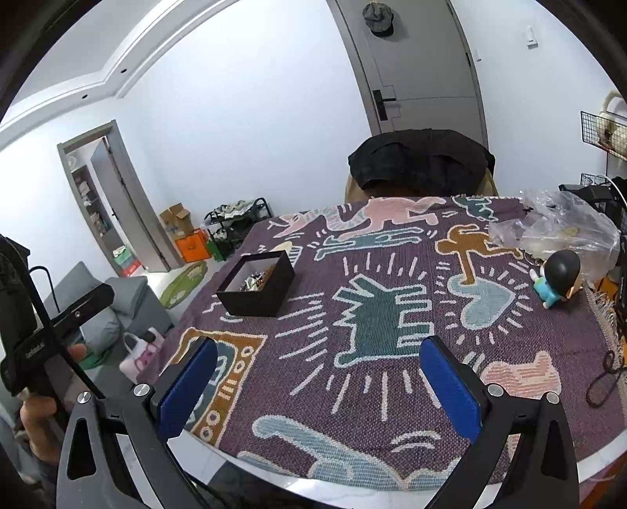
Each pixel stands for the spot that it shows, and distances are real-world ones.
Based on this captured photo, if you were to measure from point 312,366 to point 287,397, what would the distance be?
5.4 centimetres

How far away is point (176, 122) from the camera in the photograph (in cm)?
170.8

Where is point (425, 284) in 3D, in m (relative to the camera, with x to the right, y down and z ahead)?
(0.171, 0.024, 0.356)

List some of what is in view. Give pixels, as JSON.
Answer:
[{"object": "black cord", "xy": [606, 376]}, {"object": "crumpled clear plastic bag", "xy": [557, 231]}, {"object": "box", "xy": [257, 288]}]

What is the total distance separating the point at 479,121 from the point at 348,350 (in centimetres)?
187.6

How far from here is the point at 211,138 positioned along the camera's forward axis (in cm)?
178.1

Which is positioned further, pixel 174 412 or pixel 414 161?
pixel 414 161

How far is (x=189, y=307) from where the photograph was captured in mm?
472

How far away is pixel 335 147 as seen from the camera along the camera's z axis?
1658mm

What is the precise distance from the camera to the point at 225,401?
0.914 ft

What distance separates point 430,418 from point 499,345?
12.8 cm

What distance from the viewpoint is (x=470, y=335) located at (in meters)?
0.257

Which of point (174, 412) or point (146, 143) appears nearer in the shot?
point (174, 412)

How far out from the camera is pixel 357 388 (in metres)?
0.255

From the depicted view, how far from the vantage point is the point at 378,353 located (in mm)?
285

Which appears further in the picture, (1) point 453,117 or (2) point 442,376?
(1) point 453,117

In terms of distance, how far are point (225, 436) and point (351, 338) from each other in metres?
0.217

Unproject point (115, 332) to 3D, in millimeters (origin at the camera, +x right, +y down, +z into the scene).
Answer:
(-1184, 369, 1004)
